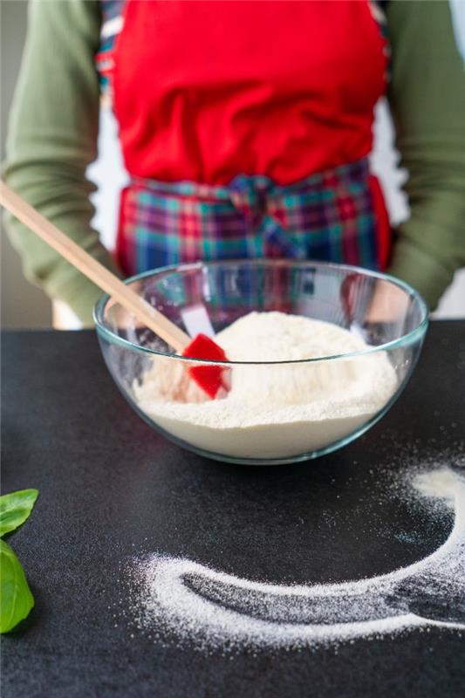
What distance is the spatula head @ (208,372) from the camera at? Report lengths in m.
0.777m
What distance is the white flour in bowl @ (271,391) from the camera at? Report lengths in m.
0.790m
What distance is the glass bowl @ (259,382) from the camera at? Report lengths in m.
0.781m
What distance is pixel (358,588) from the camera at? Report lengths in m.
0.716m
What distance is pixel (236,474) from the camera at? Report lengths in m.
0.836m
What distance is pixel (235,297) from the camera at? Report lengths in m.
1.012m
